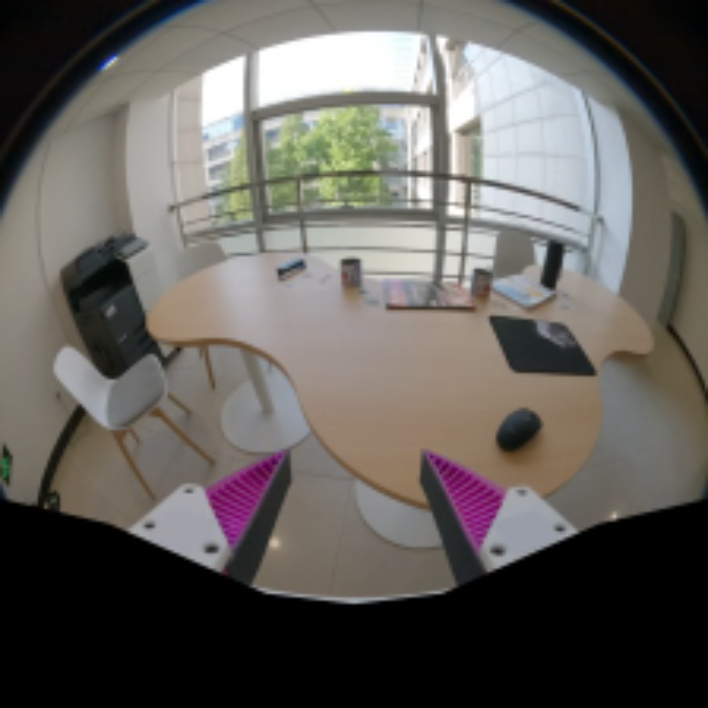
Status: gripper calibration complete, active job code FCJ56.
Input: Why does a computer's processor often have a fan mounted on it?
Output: The fan carries heat away so that the processor doesn't overheat.
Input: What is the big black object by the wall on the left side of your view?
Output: It's an office printer.
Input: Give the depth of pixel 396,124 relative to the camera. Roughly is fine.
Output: Estimated at 1.5 m.
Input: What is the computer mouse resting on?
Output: The wooden table.
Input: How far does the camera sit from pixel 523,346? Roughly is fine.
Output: I'd estimate 0.6 m.
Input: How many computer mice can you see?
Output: Just one.
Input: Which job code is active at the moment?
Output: FCJ56.
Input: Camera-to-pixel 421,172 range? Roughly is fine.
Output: Maybe 1.7 m.
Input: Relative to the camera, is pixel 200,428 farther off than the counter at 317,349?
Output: yes
